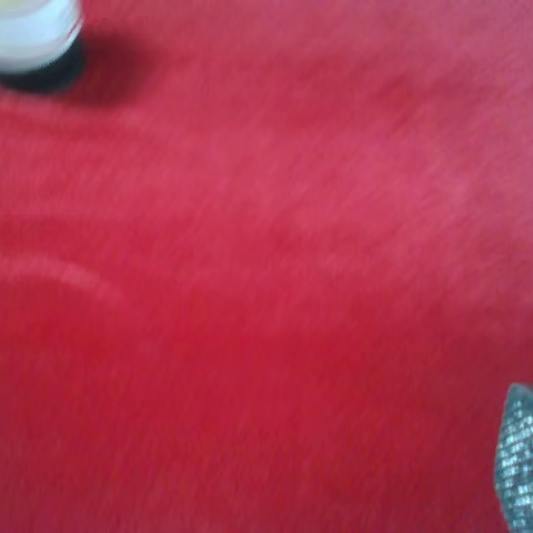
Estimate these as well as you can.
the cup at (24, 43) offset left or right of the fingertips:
13.2 cm left
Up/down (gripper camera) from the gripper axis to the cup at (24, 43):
Up
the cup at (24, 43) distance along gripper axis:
39.1 cm
